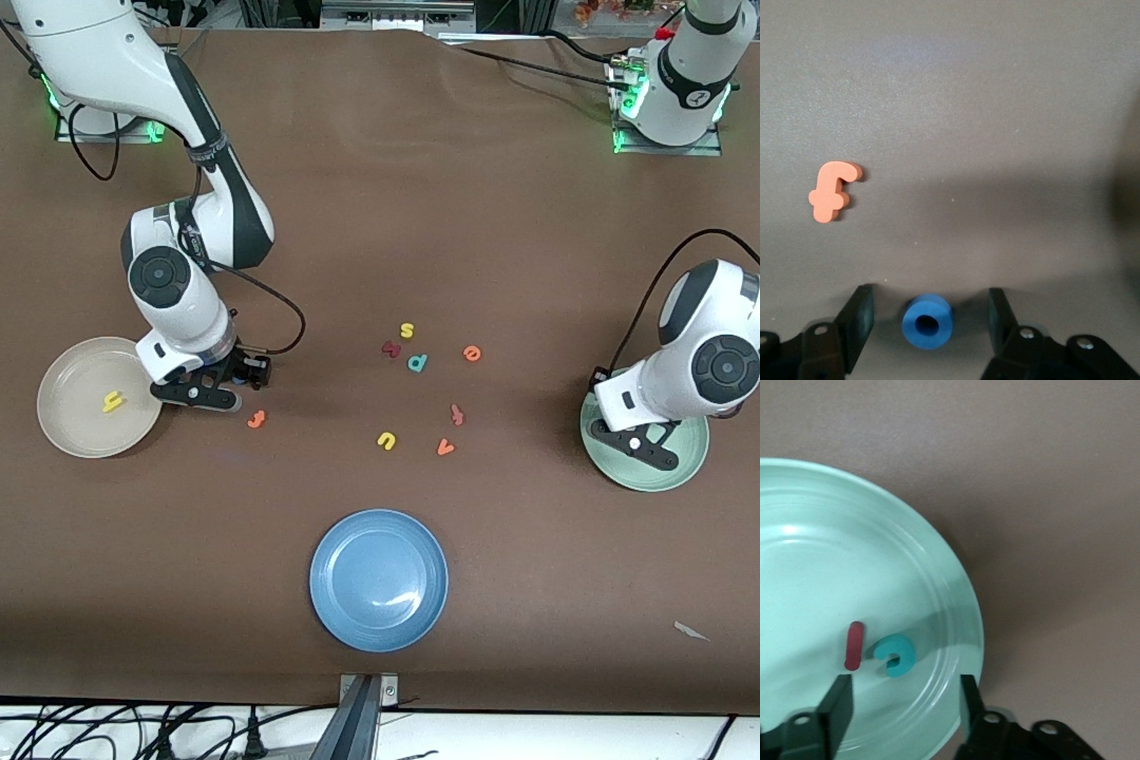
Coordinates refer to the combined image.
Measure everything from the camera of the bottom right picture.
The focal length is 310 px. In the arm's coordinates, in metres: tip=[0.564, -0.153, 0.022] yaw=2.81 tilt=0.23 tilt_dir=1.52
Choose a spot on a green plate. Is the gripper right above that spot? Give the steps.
Green plate: pixel (765, 538)
Spot straight below the gripper: (905, 671)
Error right in the picture ≈ -0.069 m
Error up in the picture ≈ 0.080 m
Picture right, in the arm's axes = (cos(yaw), sin(yaw)) = (cos(2.81), sin(2.81)) = (-0.946, 0.326)
Picture up, in the arm's axes = (-sin(yaw), cos(yaw)) = (-0.326, -0.946)
Move = error right × picture right + error up × picture up = -0.069 × (-0.946, 0.326) + 0.080 × (-0.326, -0.946) = (0.039, -0.098) m
Goal = tip + move = (0.564, -0.153) + (0.039, -0.098) = (0.603, -0.251) m
Distance to move = √(0.039² + (-0.098)²) = 0.105 m
Lined up (within 0.02 m)? 0.105 ≥ 0.02, so no
